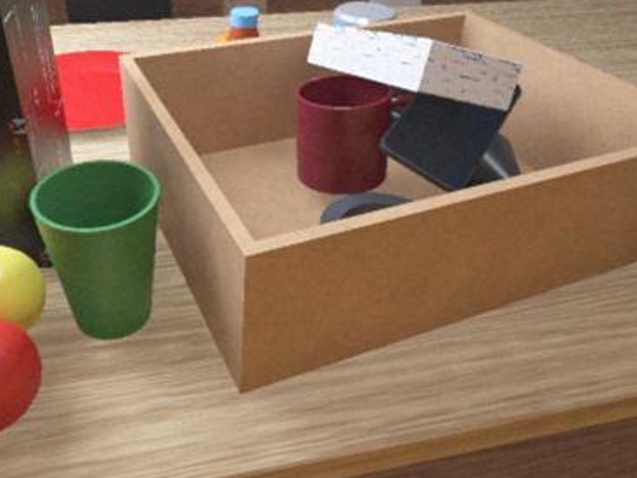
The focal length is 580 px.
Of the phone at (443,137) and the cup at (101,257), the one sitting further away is the phone.
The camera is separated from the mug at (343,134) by 20 inches.
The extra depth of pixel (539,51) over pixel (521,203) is 8 inches.
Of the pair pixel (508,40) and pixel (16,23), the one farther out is pixel (508,40).
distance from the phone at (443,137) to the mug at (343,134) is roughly 3 inches
